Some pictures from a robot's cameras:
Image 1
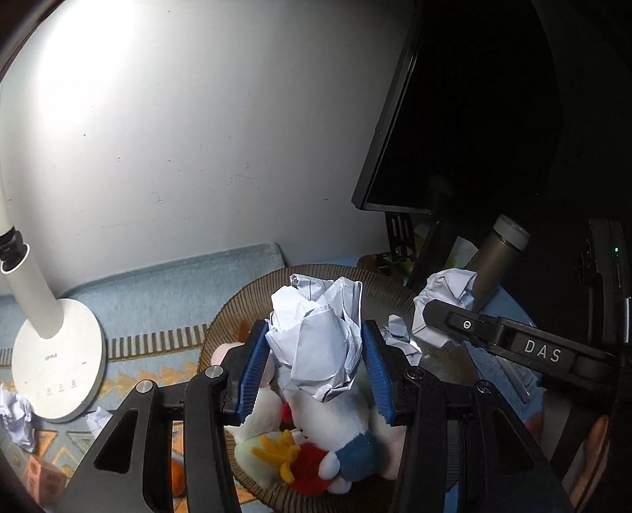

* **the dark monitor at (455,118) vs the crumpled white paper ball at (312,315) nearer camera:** The crumpled white paper ball.
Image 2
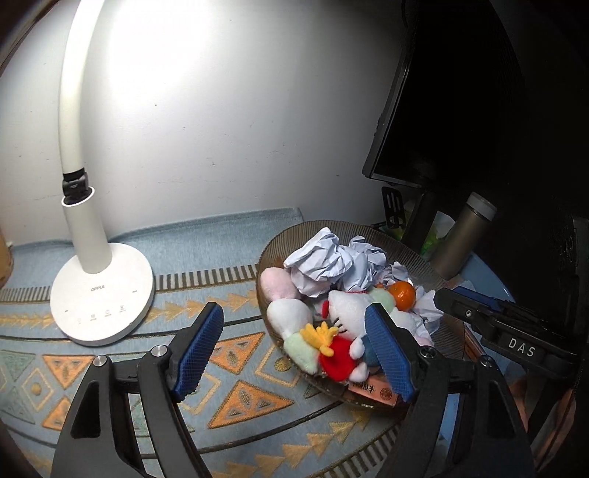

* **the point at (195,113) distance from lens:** 23.2 centimeters.
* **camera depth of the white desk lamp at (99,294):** 19.1 centimeters.
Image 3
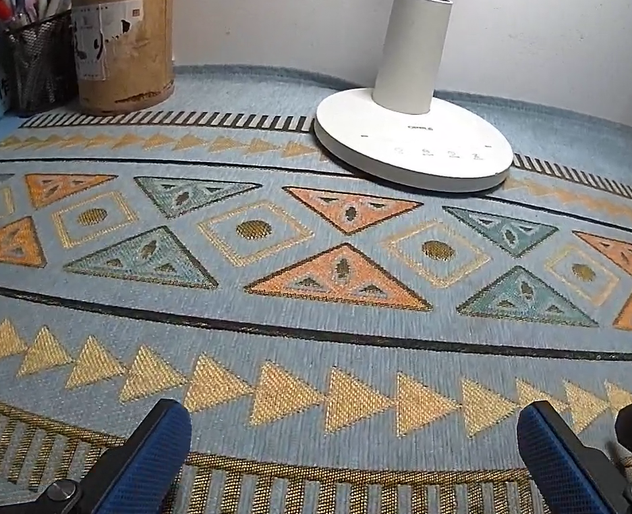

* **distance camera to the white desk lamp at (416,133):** 29.6 centimeters.
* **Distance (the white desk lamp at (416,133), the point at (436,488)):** 24.7 centimeters.
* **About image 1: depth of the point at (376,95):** 25.7 centimeters.
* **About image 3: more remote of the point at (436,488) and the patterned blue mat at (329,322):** The patterned blue mat at (329,322).
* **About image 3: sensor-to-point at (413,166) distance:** 25.6 centimeters.
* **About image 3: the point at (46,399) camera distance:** 13.6 centimeters.
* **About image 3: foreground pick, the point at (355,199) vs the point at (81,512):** The point at (81,512).
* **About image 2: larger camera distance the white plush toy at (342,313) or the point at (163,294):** The point at (163,294).
